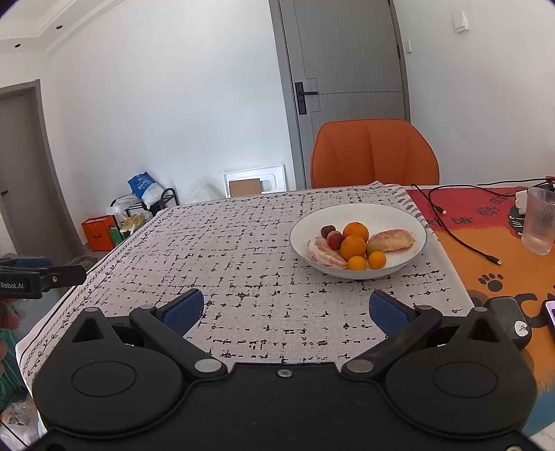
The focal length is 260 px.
Ranking point [431, 57] and point [129, 53] by distance from the camera, which comes out farther? point [129, 53]
How much distance separates the camera from point [355, 20]? Report lengths in meters. No need to be exact. 1.3 m
Compute the norm of the vector from point [86, 288] to point [431, 57]. Report lengths in meters. No need to be exact. 1.7 m
Is it point [304, 73] or point [86, 288] that's closer to the camera? point [86, 288]
Between point [279, 74] and point [355, 20], how far is it? Report lengths in meters. No need to be exact. 0.7 m
What distance is there between point [129, 53] and point [303, 131]? Report lengths in meters. No need to be exact. 1.7 m
